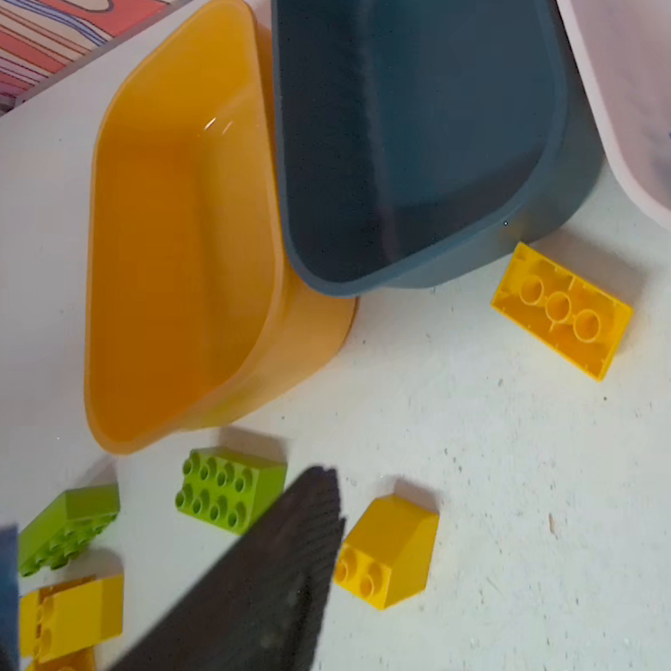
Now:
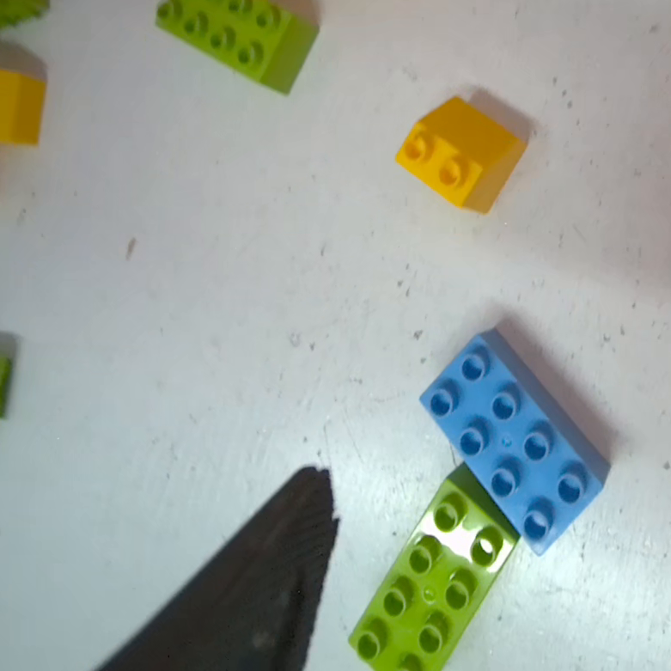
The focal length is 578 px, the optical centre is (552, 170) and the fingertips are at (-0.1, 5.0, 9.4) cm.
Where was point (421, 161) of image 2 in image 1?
[348, 579]
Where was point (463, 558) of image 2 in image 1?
out of view
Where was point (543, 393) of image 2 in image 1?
out of view
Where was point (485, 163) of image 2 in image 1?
[392, 561]
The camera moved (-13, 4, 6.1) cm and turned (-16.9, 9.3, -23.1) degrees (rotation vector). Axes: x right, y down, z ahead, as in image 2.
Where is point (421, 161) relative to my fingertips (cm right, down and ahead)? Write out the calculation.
In image 1: (348, 579)
Lens distortion: small
Without the rotation = (348, 579) rotated by (16.9, -9.3, 23.1) degrees = (162, 270)
Parallax in x = 162 − 421 = -259 px
Pixels from centre = 162 − 552 = -390 px
Depth = (focal length × move right − pixels from centre × move ahead) / parallax = (578 × (-13) − (-390) × 6.1) / (-259) = (-7514 − (-2379)) / (-259) = -5135 / (-259) = 19.8 cm
Right of the camera = (x − centre x) × depth / focal length = (421 − 552) × 19.8 / 578 = -4.5 cm
Down from the camera = (y − centre y) × depth / focal length = (161 − 170) × 19.8 / 578 = -0.3 cm
Offset = (right, down, depth) − fingertips = (-4.5, -0.3, 19.8) − (-0.1, 5.0, 9.4) = (-4.4, -5.3, 10.4) cm
Between the fingers? no
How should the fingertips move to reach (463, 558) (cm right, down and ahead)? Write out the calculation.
In image 1: out of view, so can't triangulate
Estimated depth ≈ 19.4 cm
Right of the camera ≈ -3.0 cm
Down from the camera ≈ 12.2 cm
Offset = (right, down, depth) − fingertips = (-3.0, 12.2, 19.4) − (-0.1, 5.0, 9.4) = (-2.9, 7.2, 10.0) cm
Between the fingers? no
